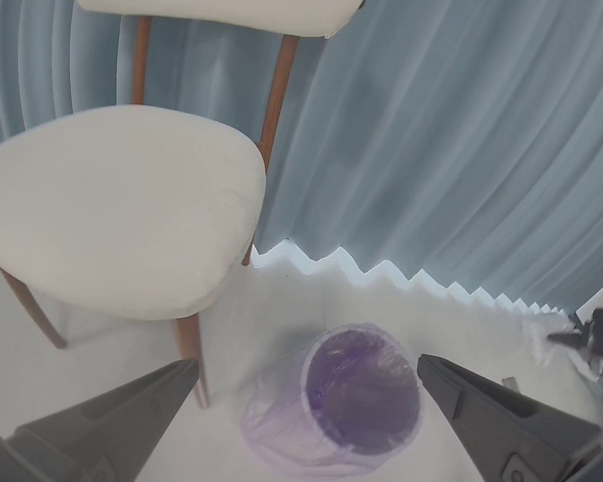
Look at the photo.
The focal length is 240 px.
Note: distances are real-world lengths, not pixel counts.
The point at column 302, row 287 and the point at column 178, row 103 sit about 66.1 cm from each other.
The point at column 382, row 382 and the point at column 343, row 200 sit about 46.6 cm from each other.
The point at column 343, row 357 and the point at column 158, row 170 sit about 46.4 cm from each other.
The camera sees the point at column 343, row 200 at a depth of 65.1 cm.
Depth-wise, of the point at column 382, row 382 and the point at column 302, row 287, the nearer is the point at column 382, row 382.
Relative to the camera, the point at column 195, row 203 sits at a depth of 21.8 cm.
